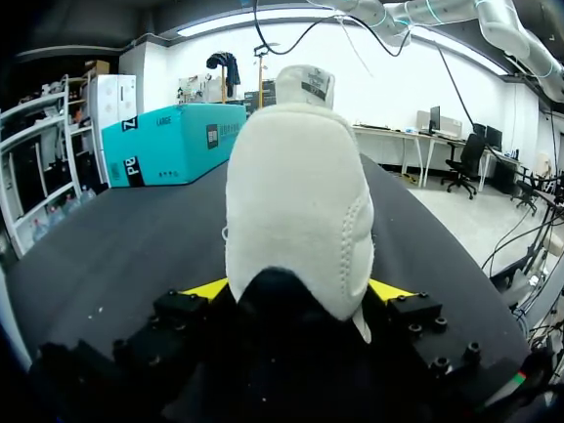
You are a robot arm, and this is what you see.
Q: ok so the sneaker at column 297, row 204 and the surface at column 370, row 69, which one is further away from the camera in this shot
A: surface at column 370, row 69
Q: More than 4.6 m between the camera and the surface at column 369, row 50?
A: nope
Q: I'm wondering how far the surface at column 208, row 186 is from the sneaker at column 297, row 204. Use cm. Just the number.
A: 32.6
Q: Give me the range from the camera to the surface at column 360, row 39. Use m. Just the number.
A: 2.149
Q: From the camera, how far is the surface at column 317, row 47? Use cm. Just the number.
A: 233.7
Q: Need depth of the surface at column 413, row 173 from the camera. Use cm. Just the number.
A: 296.3
